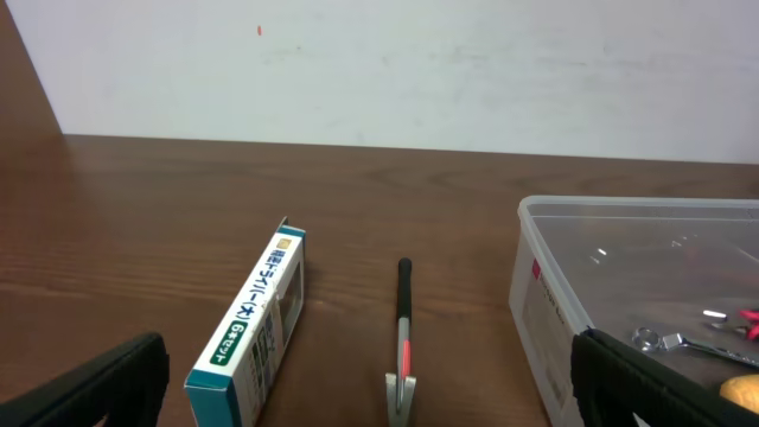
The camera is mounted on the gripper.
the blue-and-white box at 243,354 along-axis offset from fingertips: 8 centimeters.
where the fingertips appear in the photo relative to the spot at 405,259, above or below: Below.
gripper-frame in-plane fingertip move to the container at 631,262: Right by 21 centimeters; down by 11 centimeters.
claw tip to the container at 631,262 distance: 31 centimeters.
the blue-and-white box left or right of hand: Left.
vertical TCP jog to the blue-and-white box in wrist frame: Down by 8 centimeters.
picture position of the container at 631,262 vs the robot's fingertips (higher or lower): Higher.
